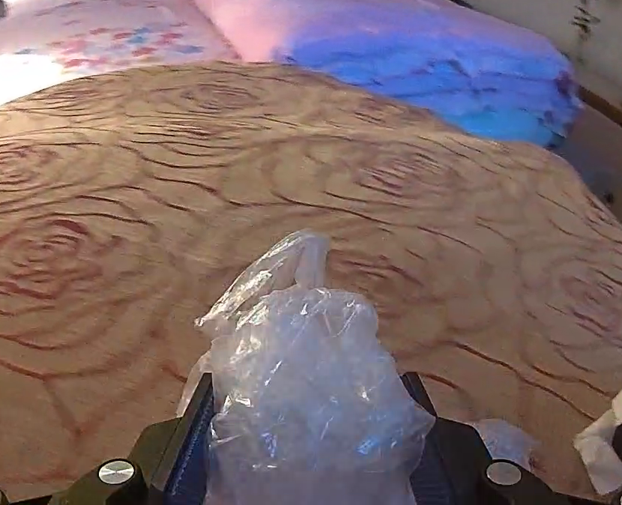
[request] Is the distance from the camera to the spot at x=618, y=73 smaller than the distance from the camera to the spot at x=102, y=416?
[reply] nope
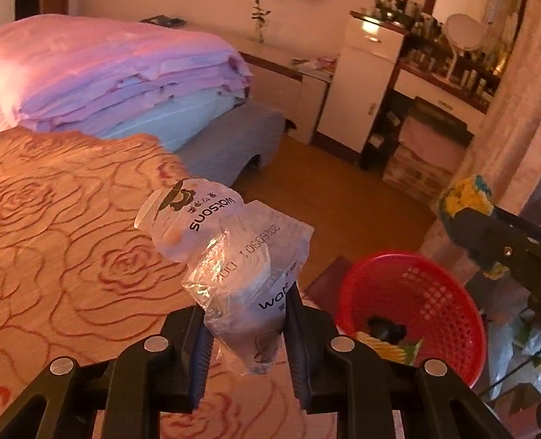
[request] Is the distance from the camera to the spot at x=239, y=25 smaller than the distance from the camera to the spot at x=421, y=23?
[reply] nope
